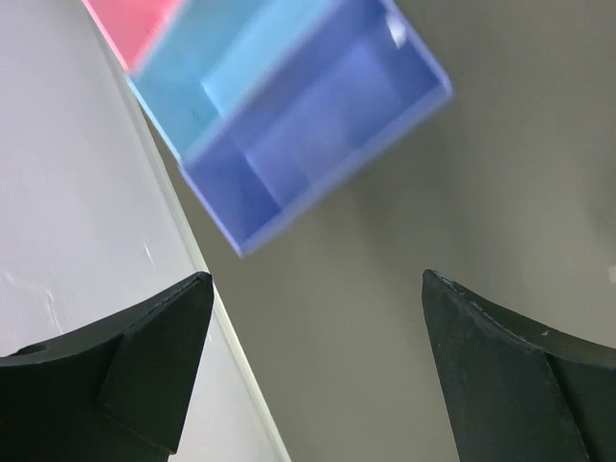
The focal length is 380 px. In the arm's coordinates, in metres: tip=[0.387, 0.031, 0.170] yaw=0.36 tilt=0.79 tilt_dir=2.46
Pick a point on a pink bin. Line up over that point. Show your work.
Pink bin: pixel (131, 24)
Where the gripper would land: (409, 220)
Offset right in the picture ≈ -0.201 m
Offset up in the picture ≈ 0.147 m
Picture right, in the arm's axes = (cos(yaw), sin(yaw)) = (cos(0.36), sin(0.36)) = (0.936, 0.352)
Picture up, in the arm's axes = (-sin(yaw), cos(yaw)) = (-0.352, 0.936)
Move = offset right × picture right + offset up × picture up = -0.201 × (0.936, 0.352) + 0.147 × (-0.352, 0.936) = (-0.240, 0.067) m
Goal = tip + move = (0.387, 0.031) + (-0.240, 0.067) = (0.147, 0.098) m
Length of the move = √((-0.240)² + 0.067²) = 0.249 m
Lined up before moving (within 0.02 m)? 0.249 ≥ 0.02, so no
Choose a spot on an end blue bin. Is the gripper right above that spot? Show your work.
End blue bin: pixel (364, 79)
Where the gripper would land: (409, 220)
Offset right in the picture ≈ -0.032 m
Offset up in the picture ≈ 0.099 m
Picture right, in the arm's axes = (cos(yaw), sin(yaw)) = (cos(0.36), sin(0.36)) = (0.936, 0.352)
Picture up, in the arm's axes = (-sin(yaw), cos(yaw)) = (-0.352, 0.936)
Move = offset right × picture right + offset up × picture up = -0.032 × (0.936, 0.352) + 0.099 × (-0.352, 0.936) = (-0.065, 0.081) m
Goal = tip + move = (0.387, 0.031) + (-0.065, 0.081) = (0.322, 0.112) m
Length of the move = √((-0.065)² + 0.081²) = 0.104 m
Lined up (within 0.02 m)? 0.104 ≥ 0.02, so no
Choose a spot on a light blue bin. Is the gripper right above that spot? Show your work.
Light blue bin: pixel (217, 52)
Where the gripper would land: (409, 220)
Offset right in the picture ≈ -0.152 m
Offset up in the picture ≈ 0.129 m
Picture right, in the arm's axes = (cos(yaw), sin(yaw)) = (cos(0.36), sin(0.36)) = (0.936, 0.352)
Picture up, in the arm's axes = (-sin(yaw), cos(yaw)) = (-0.352, 0.936)
Move = offset right × picture right + offset up × picture up = -0.152 × (0.936, 0.352) + 0.129 × (-0.352, 0.936) = (-0.188, 0.067) m
Goal = tip + move = (0.387, 0.031) + (-0.188, 0.067) = (0.199, 0.098) m
Length of the move = √((-0.188)² + 0.067²) = 0.200 m
Lined up (within 0.02 m)? 0.200 ≥ 0.02, so no
